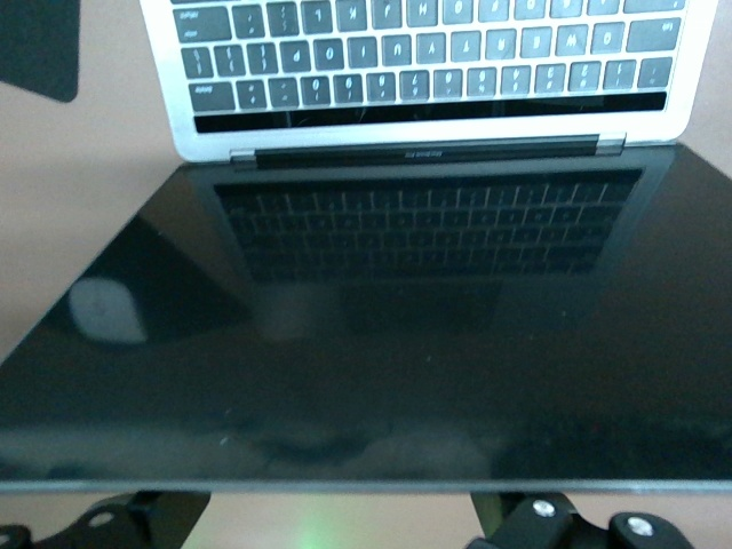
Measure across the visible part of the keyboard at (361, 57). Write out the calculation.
True size ≈ 27.2 cm
Opposite edges: (182, 57), (674, 57)
Size in the image = 674 - 182 = 492 px
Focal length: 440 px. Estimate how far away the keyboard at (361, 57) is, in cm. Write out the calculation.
Distance from the camera = focal length * true size / size in the image = 440 * 27.2 / 492 = 24.3 cm
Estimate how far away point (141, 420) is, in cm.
12.8
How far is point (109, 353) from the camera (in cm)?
15.0
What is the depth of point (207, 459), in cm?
11.8
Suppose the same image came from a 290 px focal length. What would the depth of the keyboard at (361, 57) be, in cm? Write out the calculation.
Distance from the camera = focal length * true size / size in the image = 290 * 27.2 / 492 = 16.0 cm
